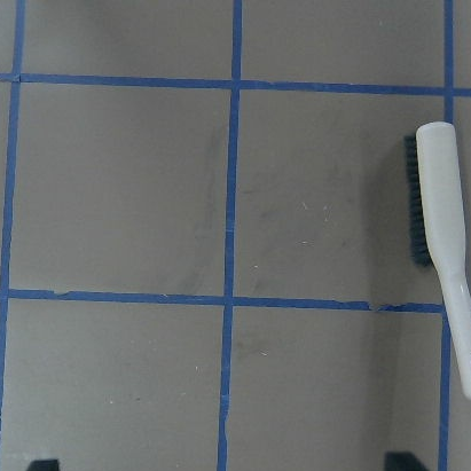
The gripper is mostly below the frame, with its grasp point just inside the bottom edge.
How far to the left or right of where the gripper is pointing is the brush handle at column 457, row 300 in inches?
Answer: 9.9 inches right
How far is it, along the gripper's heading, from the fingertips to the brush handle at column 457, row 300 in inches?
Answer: about 13.8 inches
